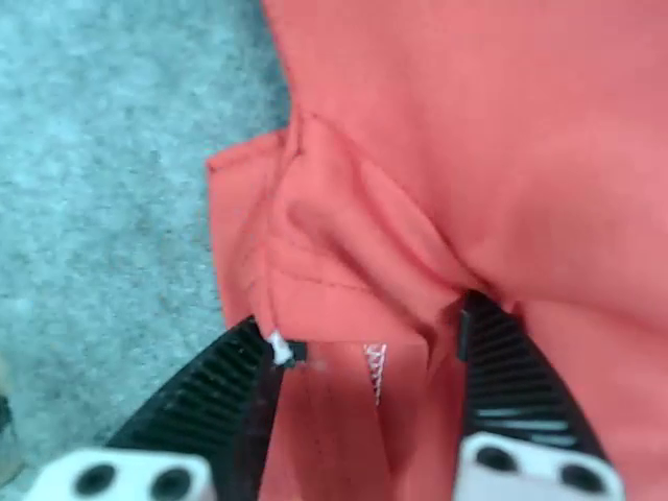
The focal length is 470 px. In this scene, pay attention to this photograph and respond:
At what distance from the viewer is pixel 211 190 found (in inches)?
4.13

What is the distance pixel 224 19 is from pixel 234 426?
0.251 feet

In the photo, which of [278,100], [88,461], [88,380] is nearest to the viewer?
[88,461]

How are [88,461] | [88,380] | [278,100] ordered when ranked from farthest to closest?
[88,380]
[278,100]
[88,461]

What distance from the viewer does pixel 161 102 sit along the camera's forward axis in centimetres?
9.9

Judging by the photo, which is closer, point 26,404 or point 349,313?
point 349,313

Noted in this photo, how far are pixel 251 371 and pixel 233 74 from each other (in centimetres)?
6.1

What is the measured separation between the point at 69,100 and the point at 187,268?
44 millimetres

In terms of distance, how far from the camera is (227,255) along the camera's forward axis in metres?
0.111

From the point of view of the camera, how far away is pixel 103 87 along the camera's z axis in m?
0.098

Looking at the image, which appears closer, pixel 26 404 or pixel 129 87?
pixel 129 87

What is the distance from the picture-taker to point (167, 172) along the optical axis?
10.6 cm

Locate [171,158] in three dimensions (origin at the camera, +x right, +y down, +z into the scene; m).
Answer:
(-0.034, -0.019, 0.104)

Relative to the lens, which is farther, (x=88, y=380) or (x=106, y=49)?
(x=88, y=380)

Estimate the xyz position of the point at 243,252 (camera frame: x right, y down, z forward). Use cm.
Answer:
(-1.9, 0.2, 10.9)

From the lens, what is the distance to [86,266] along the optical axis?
0.118 m

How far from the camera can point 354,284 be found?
11.2 cm

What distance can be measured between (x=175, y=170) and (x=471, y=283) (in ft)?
0.238

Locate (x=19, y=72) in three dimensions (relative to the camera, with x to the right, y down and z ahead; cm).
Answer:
(-6.3, -3.5, 9.7)

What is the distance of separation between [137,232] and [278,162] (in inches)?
1.56

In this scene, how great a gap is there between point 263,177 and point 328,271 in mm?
26

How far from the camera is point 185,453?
8.0 cm

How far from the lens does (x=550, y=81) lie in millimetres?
94
